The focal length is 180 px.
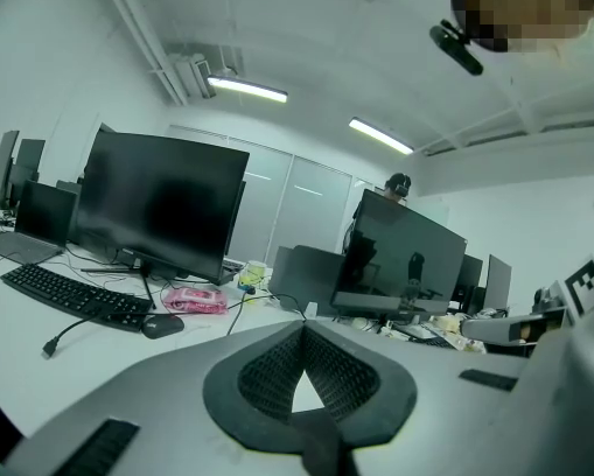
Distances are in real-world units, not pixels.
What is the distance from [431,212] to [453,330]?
3.017 m

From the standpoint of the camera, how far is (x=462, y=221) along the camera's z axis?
7.533 feet

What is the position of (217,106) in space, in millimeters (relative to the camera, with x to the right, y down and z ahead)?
(-1431, -2359, 2577)

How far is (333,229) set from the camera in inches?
122.86

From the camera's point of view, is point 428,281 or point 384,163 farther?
point 384,163

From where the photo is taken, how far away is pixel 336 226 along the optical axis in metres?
3.130

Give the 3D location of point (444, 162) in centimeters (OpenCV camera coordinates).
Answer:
(310.9, -160.0, 290.5)

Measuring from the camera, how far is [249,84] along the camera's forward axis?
188.8 centimetres

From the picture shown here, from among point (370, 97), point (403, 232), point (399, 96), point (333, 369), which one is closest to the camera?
point (333, 369)

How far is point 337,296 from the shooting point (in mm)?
489

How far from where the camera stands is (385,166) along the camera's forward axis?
324.5 cm

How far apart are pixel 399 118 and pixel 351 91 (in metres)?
1.029

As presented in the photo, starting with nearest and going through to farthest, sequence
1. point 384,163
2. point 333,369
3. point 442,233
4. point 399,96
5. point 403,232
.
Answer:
point 333,369 → point 403,232 → point 442,233 → point 399,96 → point 384,163

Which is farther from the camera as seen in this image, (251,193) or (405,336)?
(251,193)

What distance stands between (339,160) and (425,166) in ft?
7.460

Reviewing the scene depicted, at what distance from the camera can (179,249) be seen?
0.430 m

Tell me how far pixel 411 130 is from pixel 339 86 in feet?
5.394

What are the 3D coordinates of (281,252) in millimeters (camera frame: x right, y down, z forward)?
(-58, 56, 668)

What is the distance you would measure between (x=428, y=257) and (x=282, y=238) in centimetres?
252.4

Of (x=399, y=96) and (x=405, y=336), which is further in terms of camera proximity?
(x=399, y=96)

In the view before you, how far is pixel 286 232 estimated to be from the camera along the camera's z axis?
297.6 centimetres

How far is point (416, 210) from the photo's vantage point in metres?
3.227

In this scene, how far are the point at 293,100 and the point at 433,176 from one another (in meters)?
3.276
